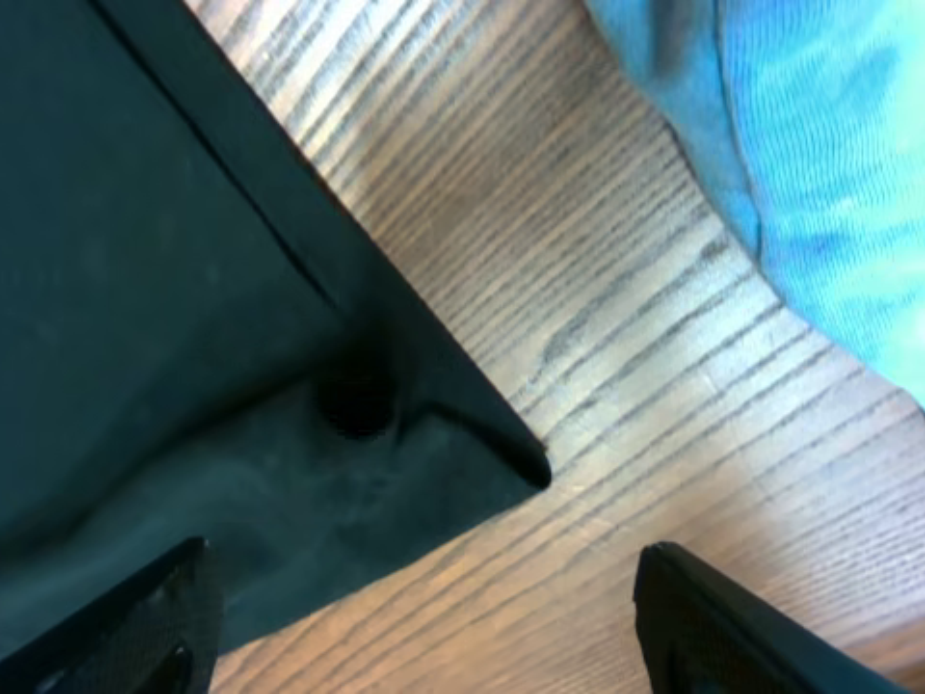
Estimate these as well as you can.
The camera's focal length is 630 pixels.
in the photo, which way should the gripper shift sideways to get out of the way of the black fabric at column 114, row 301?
right

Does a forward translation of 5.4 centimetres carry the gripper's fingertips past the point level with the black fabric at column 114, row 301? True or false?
false

